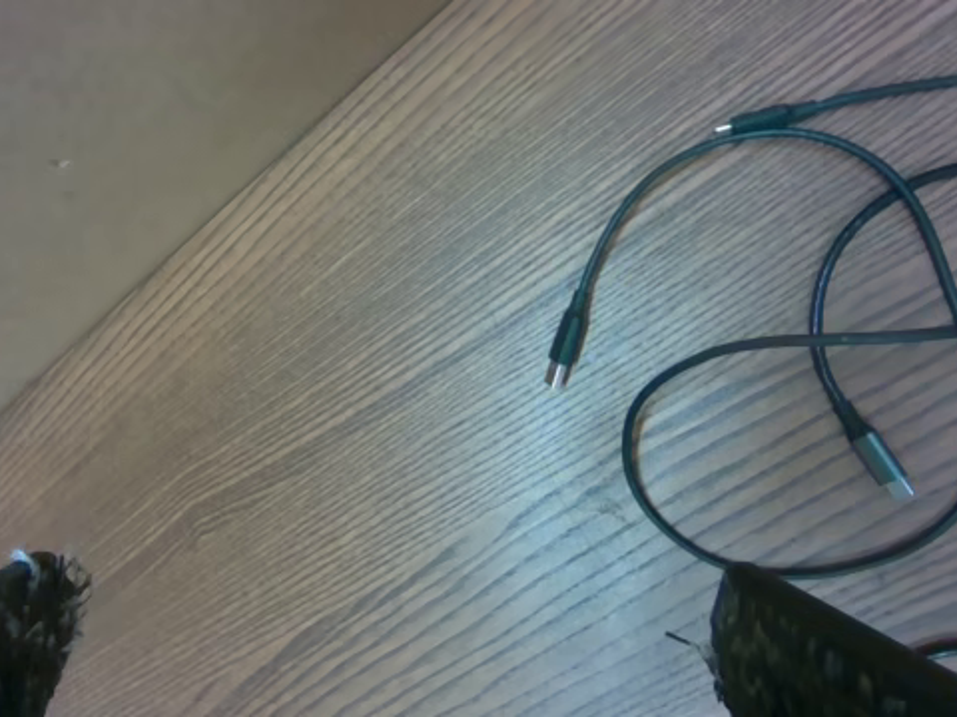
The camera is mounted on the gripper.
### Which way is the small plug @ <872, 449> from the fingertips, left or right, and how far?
Right: 0.197 meters

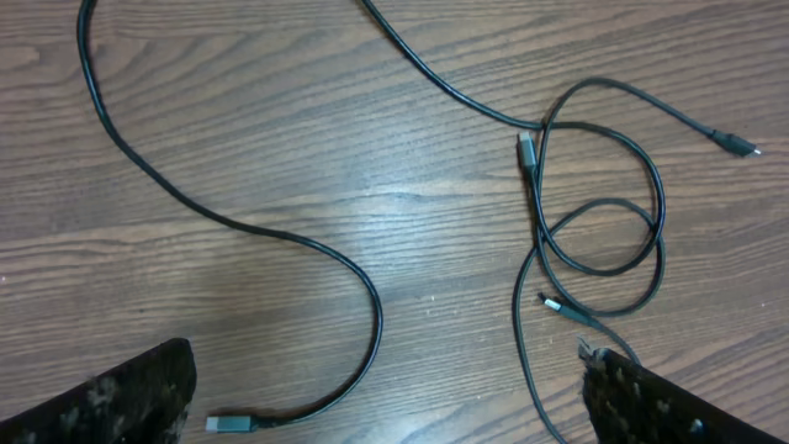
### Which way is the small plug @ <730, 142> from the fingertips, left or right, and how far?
Right: 0.283 meters

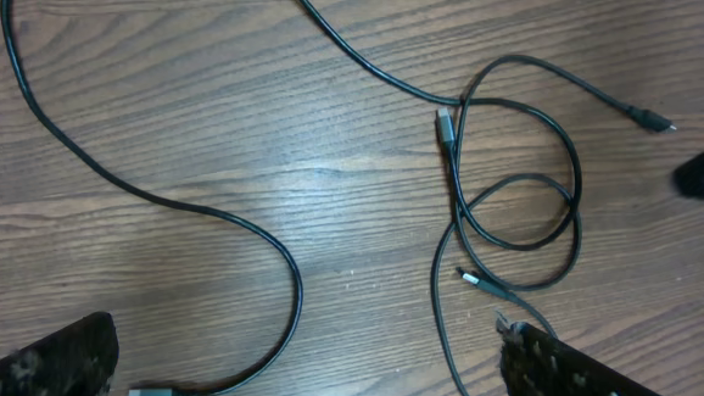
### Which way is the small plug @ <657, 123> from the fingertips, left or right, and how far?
Right: 0.292 meters

